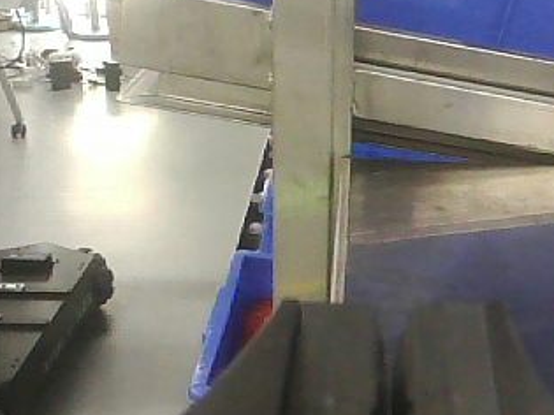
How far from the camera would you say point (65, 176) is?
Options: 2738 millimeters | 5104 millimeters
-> 2738 millimeters
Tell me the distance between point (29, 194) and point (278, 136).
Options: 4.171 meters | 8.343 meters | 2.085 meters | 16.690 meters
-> 2.085 meters
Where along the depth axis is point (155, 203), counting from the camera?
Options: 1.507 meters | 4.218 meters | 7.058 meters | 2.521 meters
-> 2.521 meters
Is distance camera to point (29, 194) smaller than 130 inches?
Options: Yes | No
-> Yes
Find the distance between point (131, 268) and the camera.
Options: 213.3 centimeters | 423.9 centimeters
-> 213.3 centimeters
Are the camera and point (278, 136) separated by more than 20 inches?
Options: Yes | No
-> Yes
